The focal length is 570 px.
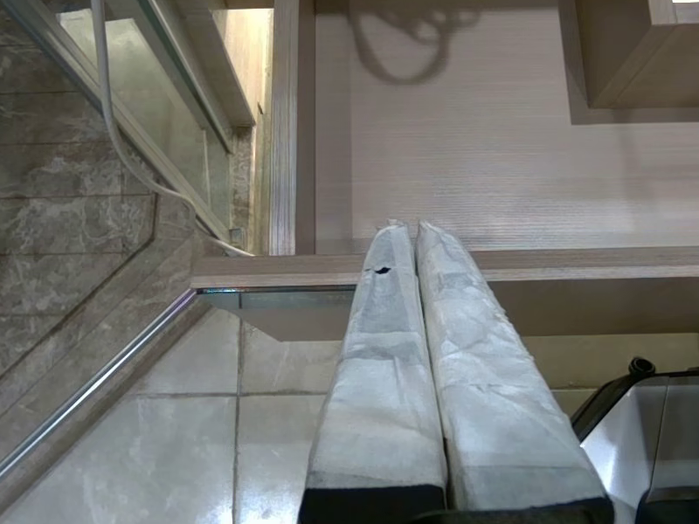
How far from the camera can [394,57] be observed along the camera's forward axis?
1.774 feet

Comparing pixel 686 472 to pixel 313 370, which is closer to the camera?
pixel 686 472

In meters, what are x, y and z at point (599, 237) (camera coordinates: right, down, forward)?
(0.219, -0.022, 0.491)

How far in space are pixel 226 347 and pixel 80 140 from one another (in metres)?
0.375

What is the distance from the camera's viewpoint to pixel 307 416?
71.2cm

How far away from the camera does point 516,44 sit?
53.9 cm

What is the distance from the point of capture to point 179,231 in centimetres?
77.1

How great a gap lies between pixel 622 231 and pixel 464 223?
0.456 feet

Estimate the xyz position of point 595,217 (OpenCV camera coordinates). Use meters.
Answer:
(0.218, -0.040, 0.496)

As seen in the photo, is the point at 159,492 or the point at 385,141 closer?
the point at 385,141

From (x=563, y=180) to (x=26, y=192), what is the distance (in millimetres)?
704

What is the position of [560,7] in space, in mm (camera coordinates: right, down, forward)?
(205, -247, 546)

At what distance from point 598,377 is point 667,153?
31.9 cm

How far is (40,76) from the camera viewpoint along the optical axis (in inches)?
33.61

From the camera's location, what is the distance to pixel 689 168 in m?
0.503

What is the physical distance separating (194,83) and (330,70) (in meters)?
0.166

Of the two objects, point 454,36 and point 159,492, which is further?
point 159,492

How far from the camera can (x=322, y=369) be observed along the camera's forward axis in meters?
0.730

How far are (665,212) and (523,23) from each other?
0.730 feet

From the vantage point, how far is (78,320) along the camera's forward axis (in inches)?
28.76

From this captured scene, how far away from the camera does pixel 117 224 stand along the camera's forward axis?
2.563ft
